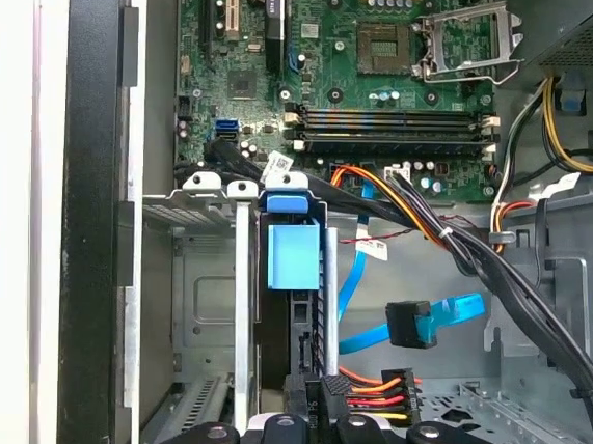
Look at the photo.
please estimate depth for the disk at 295,254
Reply in plain English.
Maybe 16.6 centimetres.
please estimate depth for pixel 43,275
Reply in plain English.
Maybe 31.2 centimetres.
please estimate depth for pixel 348,435
Reply in plain English.
Maybe 10.6 centimetres.
please estimate depth for pixel 578,370
Reply in plain English.
Maybe 19.7 centimetres.
please estimate depth for pixel 428,400
Reply in plain English.
Maybe 30.1 centimetres.
please estimate depth for pixel 222,104
Reply in plain English.
Maybe 31.3 centimetres.
distance camera pixel 48,142
Reply in plain English.
Its depth is about 32.2 centimetres.
What's the distance to pixel 556,418 from the camera position? Reply in plain English.
It's 25.4 centimetres away.
